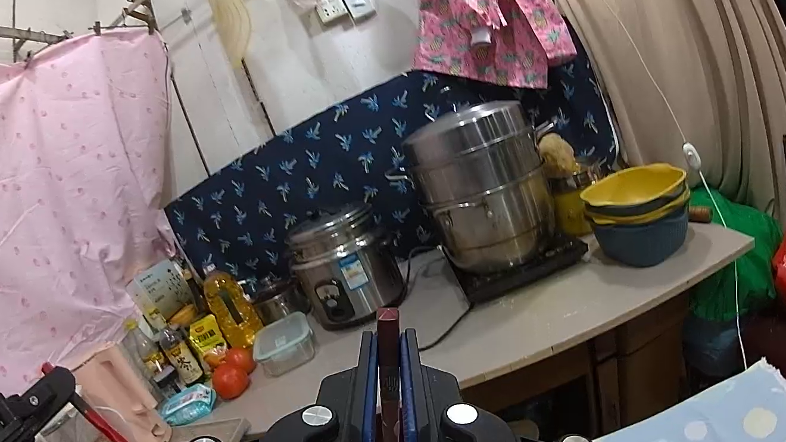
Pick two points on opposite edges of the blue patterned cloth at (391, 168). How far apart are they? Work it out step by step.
Physical span ≈ 50.4 cm
Edge pixels: (357, 94), (426, 244)
Span in pixels = √((426 - 357)² + (244 - 94)²) = 165 px
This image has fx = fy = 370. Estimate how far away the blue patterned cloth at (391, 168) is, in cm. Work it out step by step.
Depth = focal length × physical span / span in pixels = 370 × 50.4 / 165 = 113.0 cm
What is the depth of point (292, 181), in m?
1.082
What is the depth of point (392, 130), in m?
1.021
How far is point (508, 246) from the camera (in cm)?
72.7
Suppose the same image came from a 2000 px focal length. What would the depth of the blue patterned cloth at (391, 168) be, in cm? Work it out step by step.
Depth = focal length × physical span / span in pixels = 2000 × 50.4 / 165 = 610.9 cm
